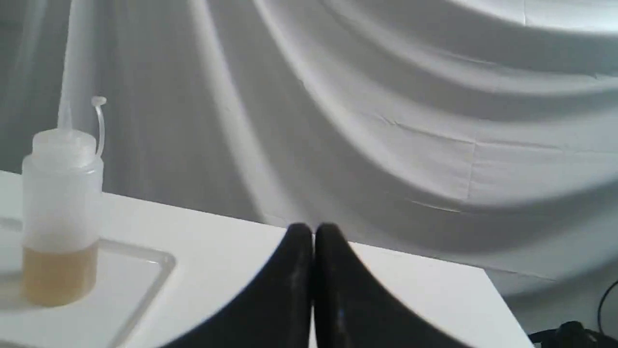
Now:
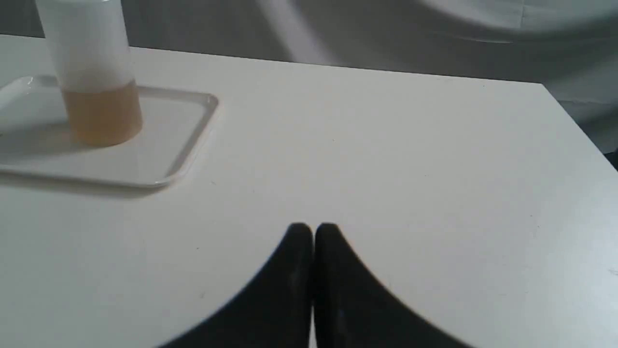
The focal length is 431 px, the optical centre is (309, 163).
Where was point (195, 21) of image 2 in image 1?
[168, 168]
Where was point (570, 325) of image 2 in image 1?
out of view
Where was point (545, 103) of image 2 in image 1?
[488, 281]
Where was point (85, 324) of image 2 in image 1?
out of view
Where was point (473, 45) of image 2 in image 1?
[424, 214]
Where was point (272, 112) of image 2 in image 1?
[229, 275]
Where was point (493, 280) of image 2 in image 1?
out of view
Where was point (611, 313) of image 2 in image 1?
out of view
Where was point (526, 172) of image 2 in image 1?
out of view
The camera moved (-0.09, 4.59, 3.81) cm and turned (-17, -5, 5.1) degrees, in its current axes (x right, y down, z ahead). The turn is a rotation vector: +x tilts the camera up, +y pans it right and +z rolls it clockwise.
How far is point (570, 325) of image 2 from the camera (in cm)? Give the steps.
Same point in image 1: out of view, so can't triangulate
Estimated depth ≈ 33.1 cm
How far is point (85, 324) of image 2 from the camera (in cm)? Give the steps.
Same point in image 1: out of view, so can't triangulate
Estimated depth ≈ 29.0 cm
